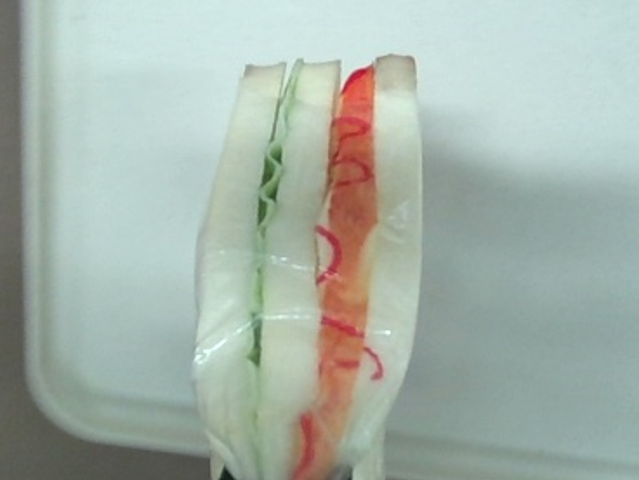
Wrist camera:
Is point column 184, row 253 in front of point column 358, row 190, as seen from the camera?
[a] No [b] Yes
a
